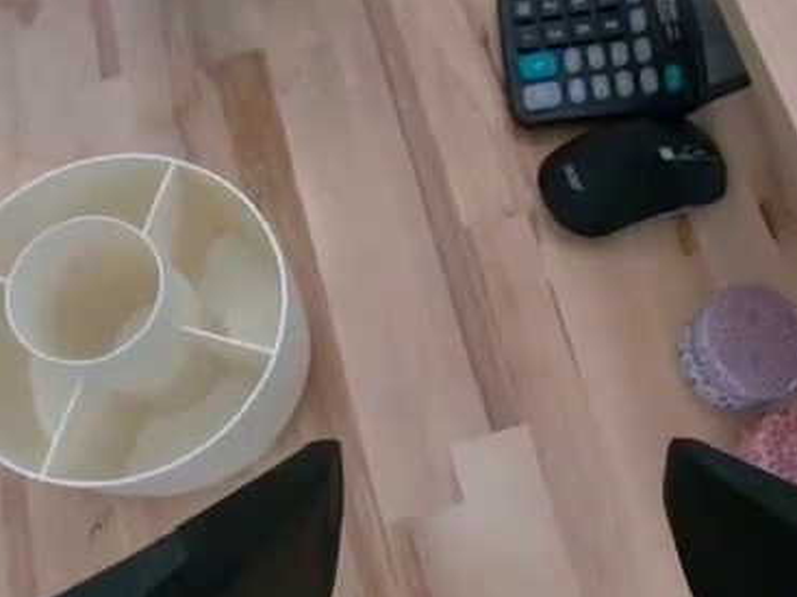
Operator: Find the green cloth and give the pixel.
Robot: I'd need a view that shows the green cloth, and this one doesn't.
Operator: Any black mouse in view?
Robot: yep
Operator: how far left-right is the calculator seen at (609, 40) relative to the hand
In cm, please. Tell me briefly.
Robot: Probably 9.1cm to the right.
